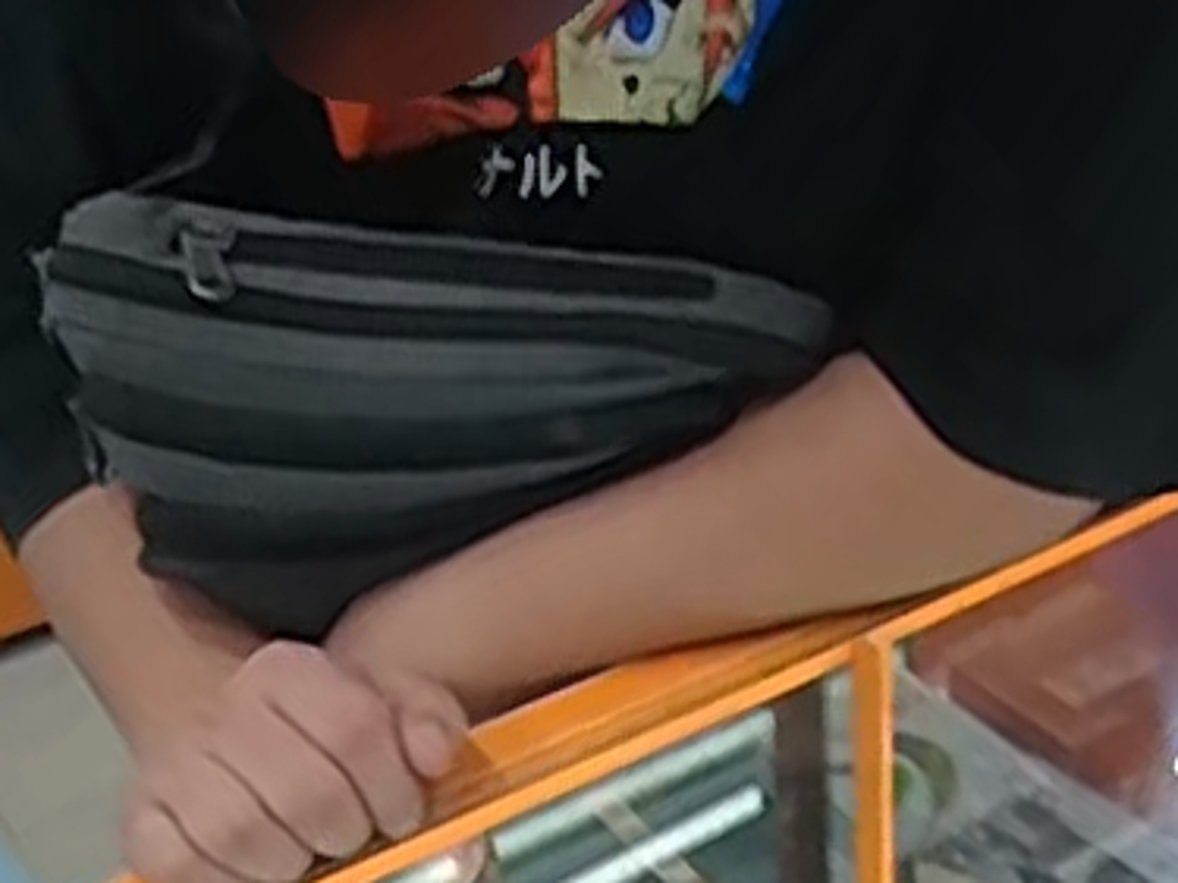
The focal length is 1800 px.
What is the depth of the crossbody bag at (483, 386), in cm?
65.5
